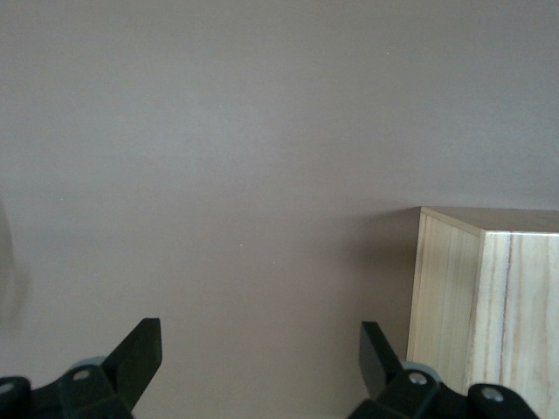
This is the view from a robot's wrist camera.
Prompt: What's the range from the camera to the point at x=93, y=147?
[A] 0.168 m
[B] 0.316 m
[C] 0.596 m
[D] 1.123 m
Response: [C]

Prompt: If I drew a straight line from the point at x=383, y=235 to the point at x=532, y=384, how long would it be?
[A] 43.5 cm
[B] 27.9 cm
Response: [B]

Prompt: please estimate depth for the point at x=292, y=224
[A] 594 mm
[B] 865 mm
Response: [A]

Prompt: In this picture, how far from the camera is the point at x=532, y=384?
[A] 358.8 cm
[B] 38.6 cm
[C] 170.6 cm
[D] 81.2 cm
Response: [B]

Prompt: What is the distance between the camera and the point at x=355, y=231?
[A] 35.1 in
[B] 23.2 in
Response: [B]

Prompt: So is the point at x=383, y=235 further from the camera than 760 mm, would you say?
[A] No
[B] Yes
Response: [A]

